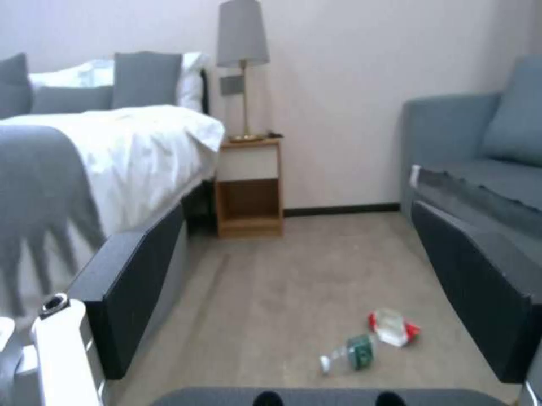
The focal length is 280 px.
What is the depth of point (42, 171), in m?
0.509
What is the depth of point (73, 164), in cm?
58.2
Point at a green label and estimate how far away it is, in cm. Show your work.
Location: (360, 345)
Endpoints: (348, 354), (372, 350)
Span in the image = sqrt((372 - 348)^2 + (354 - 350)^2) = 24 px
True span: about 6.6 cm
Depth = focal length * true span / span in the image = 280 * 6.6 / 24 = 77.0 cm
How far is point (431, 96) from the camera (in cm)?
171.5
